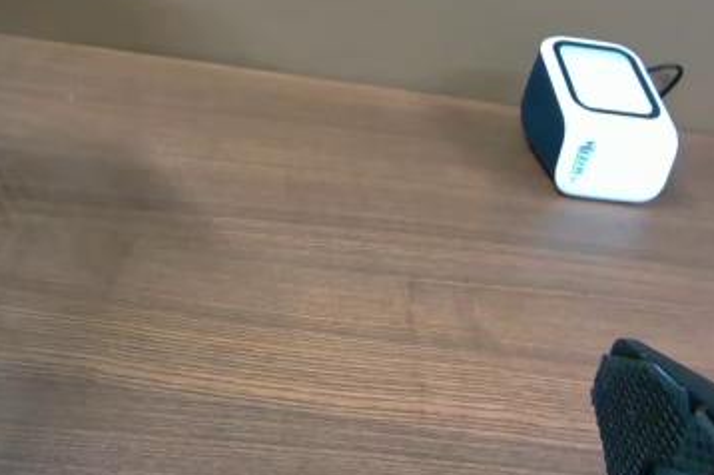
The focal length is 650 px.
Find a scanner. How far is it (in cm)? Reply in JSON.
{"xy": [601, 118], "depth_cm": 47.7}
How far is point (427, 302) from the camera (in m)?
0.370
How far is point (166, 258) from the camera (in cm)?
37.4
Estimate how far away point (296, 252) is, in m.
0.393
